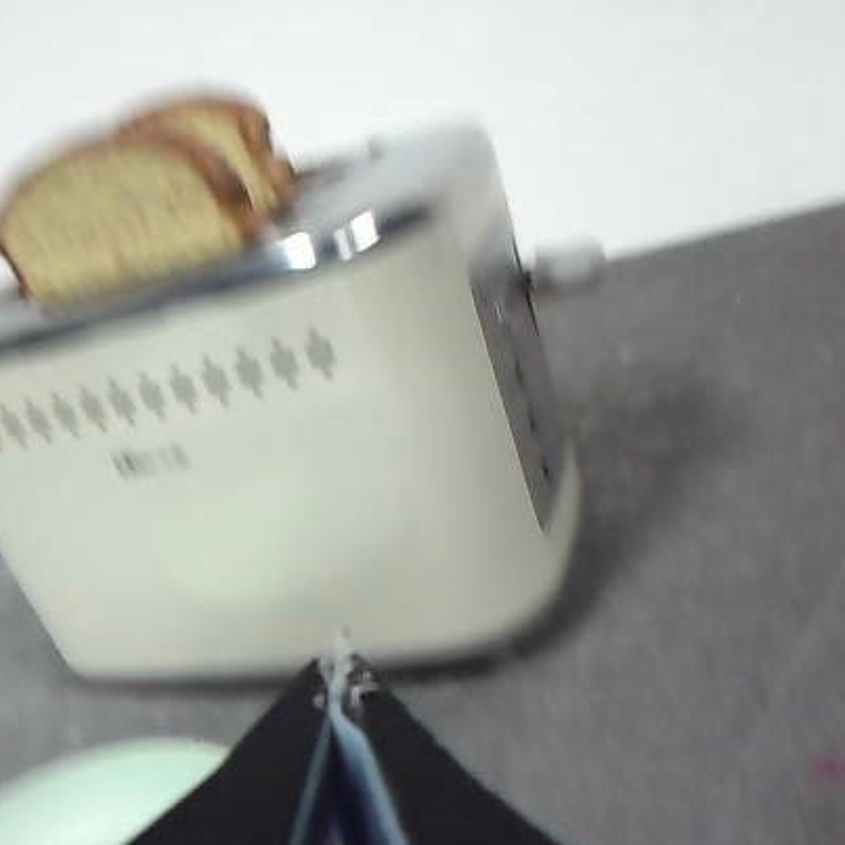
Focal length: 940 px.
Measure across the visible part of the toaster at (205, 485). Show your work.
True size ~ 24.6 cm
Edges: (8, 566), (543, 349)
Size in the image = sqrt((543 - 8)**2 + (566 - 349)**2) = 577 px
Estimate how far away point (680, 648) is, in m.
0.35
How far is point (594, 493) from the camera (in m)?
0.46
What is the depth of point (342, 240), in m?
0.30
